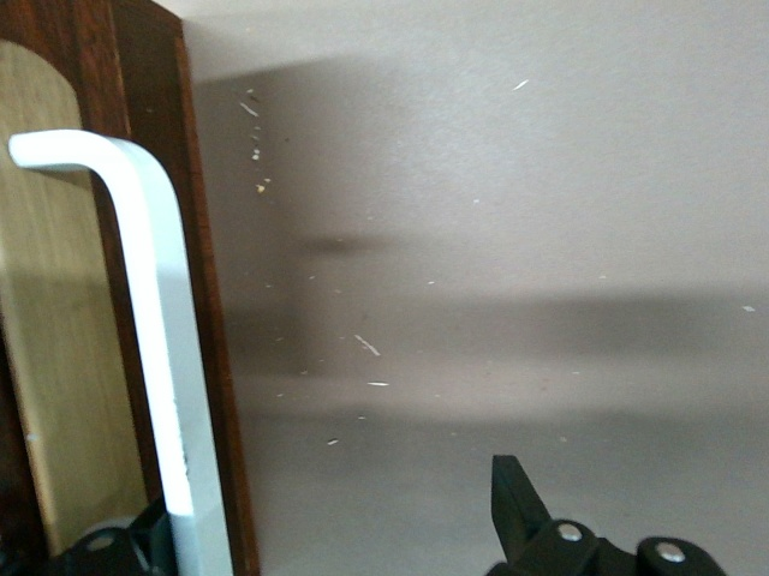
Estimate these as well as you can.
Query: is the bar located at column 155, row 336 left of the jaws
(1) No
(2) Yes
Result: (2) Yes
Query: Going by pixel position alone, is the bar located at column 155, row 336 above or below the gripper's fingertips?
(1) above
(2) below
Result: (1) above
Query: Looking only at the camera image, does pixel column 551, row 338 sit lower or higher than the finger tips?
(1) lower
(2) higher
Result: (2) higher
